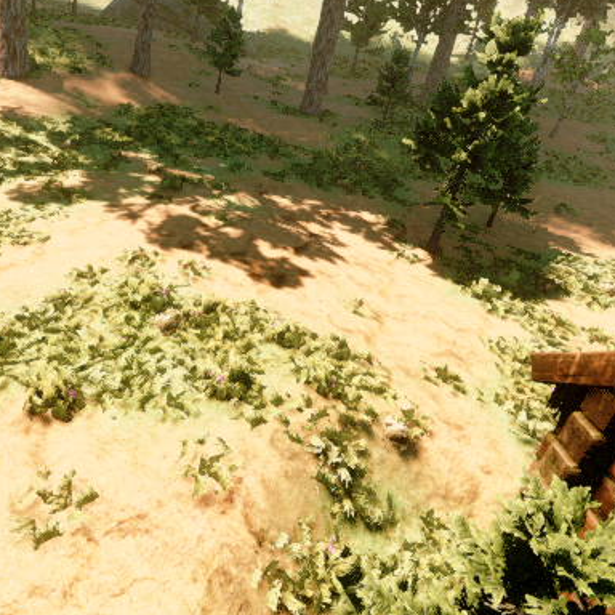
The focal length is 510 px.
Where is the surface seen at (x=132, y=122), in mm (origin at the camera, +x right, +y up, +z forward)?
(-6174, 6500, 16700)

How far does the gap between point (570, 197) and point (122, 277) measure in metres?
19.6

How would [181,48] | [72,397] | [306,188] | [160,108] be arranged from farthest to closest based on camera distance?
[181,48], [160,108], [306,188], [72,397]

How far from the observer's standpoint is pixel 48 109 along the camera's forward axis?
1535 cm

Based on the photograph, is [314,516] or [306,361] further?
[306,361]

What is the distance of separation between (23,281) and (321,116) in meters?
18.4

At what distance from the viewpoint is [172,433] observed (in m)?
6.36

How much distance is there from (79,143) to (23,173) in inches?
110

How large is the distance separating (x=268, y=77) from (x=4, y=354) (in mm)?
25141

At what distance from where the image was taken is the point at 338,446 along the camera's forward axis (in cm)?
720

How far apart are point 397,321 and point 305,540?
5.23 m

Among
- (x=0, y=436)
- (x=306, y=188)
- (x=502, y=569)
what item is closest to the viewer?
(x=502, y=569)

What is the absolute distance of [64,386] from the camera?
244 inches

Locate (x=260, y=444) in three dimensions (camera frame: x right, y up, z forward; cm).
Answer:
(-63, -166, 668)

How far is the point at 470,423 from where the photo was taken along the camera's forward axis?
28.7 feet

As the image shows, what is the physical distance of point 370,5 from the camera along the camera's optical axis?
96.8ft

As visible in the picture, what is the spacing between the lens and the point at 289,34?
36813 millimetres

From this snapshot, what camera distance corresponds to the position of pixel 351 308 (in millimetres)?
10345

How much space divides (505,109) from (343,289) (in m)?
6.62

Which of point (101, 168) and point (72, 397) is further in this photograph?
point (101, 168)

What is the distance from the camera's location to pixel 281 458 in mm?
6692

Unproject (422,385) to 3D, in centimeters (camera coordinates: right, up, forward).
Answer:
(184, -122, 913)
